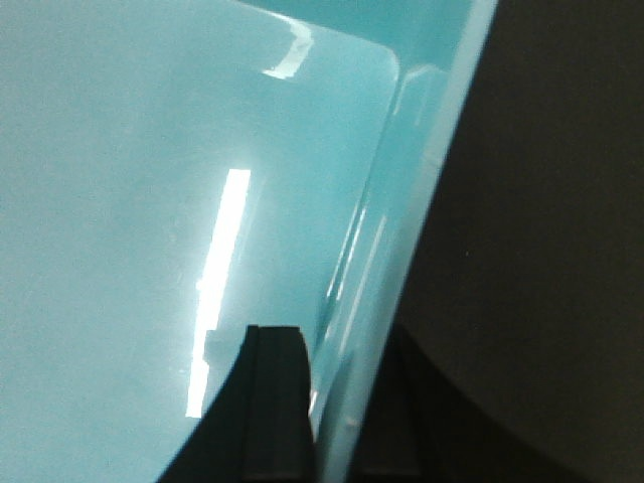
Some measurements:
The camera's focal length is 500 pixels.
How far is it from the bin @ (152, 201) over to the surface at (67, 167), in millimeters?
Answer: Just about 34 millimeters.
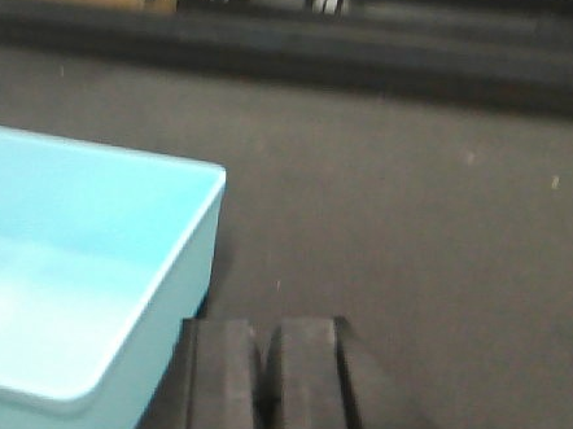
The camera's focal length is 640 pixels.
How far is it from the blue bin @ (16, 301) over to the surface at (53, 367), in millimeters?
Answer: Just about 79 millimeters.
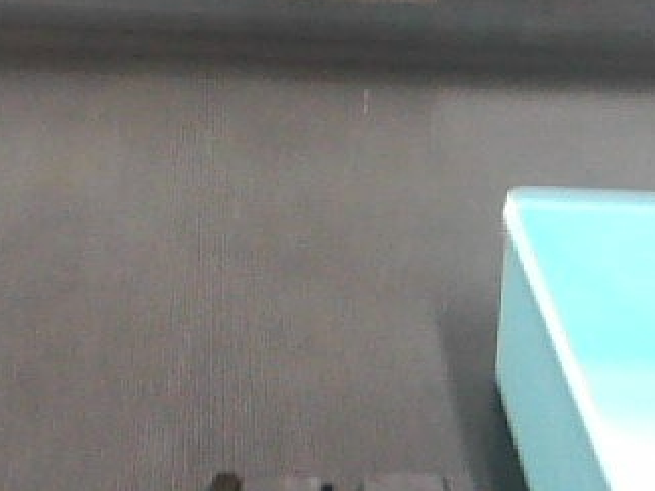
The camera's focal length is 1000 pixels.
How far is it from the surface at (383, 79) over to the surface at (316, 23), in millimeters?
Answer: Just about 82 millimeters.
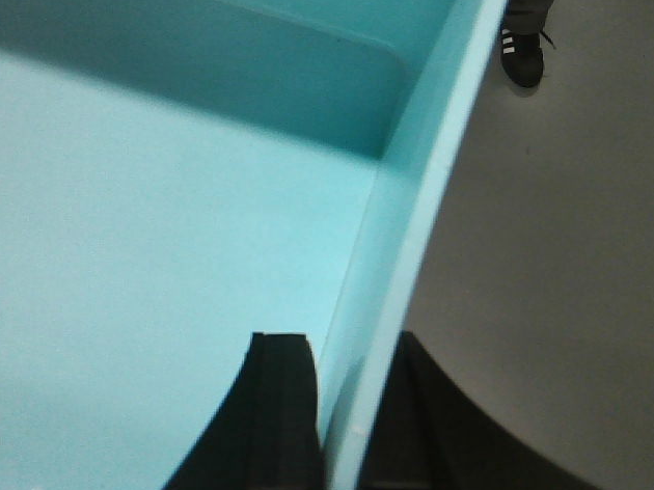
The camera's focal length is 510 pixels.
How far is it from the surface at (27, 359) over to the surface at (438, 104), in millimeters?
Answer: Just about 167 millimeters.
